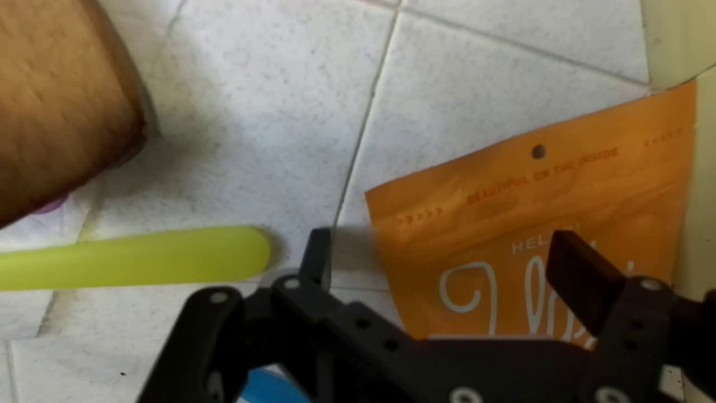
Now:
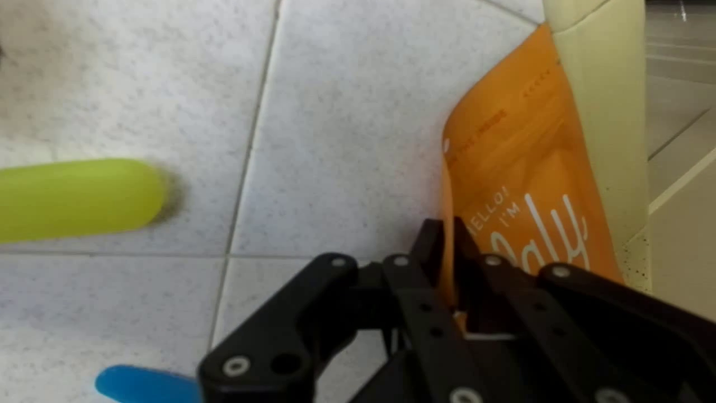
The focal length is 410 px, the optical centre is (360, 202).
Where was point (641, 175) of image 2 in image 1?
out of view
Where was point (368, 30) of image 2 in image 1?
[456, 101]
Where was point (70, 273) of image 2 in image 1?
hidden
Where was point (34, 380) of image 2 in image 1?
hidden
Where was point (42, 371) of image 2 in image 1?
hidden
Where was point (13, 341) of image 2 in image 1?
[157, 337]
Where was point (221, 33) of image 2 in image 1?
[325, 112]
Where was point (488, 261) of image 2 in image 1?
on the gripper
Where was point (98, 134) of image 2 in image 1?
[225, 193]
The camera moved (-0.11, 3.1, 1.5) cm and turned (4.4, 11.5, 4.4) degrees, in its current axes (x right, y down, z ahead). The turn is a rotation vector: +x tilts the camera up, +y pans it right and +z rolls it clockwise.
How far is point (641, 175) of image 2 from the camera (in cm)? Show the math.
Match in image 1: out of view, so can't triangulate
Estimated depth ≈ 23.3 cm
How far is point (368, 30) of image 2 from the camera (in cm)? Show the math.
Match in image 1: (456, 101)
Lens distortion: small
Corrected for the turn = (456, 101) rotated by (-4.4, -11.5, -4.4) degrees = (365, 132)
Shift in y = 132 - 30 = 102 px
Pixels from centre = 132 - 202 = -70 px
Depth = (focal length · move down - pixels from centre · move ahead) / shift = (410 · 3.1 - (-70) · 1.5) / 102 = (1271 - (-105)) / 102 = 1376 / 102 = 13.5 cm
